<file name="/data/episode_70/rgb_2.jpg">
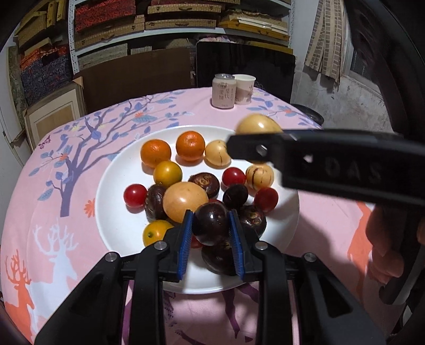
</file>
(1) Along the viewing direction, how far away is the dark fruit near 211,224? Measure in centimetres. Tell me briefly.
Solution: It's about 10.5 centimetres away.
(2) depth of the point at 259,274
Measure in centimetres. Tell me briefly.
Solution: That's 6.4 centimetres.
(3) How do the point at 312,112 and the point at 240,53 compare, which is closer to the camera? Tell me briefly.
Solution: The point at 240,53 is in front.
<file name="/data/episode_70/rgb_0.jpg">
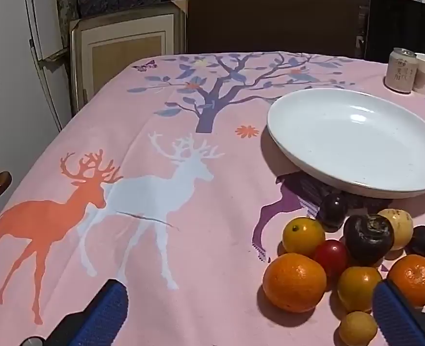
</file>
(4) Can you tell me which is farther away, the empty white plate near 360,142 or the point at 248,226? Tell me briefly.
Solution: The empty white plate near 360,142 is farther.
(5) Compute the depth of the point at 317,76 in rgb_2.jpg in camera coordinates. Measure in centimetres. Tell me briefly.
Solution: Estimated at 106.6 centimetres.
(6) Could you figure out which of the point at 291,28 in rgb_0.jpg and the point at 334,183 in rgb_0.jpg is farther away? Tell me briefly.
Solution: The point at 291,28 in rgb_0.jpg is deeper.
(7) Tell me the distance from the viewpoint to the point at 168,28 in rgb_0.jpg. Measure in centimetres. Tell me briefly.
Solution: Its depth is about 132.8 centimetres.
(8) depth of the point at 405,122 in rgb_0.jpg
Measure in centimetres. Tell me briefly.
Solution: Roughly 39.4 centimetres.
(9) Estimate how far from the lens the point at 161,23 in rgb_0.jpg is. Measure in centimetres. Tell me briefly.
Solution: About 132.1 centimetres from the camera.
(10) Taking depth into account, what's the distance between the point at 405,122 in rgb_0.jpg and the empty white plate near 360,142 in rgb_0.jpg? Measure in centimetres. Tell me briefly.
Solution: Around 10.7 centimetres.
